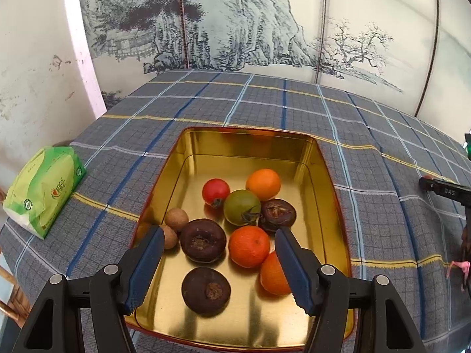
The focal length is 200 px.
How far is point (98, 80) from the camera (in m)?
0.80
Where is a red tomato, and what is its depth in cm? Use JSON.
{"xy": [215, 192], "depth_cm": 21.4}
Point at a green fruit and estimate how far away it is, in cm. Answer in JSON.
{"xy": [242, 207], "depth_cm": 19.3}
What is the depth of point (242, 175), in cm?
26.6
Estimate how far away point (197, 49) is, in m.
0.65
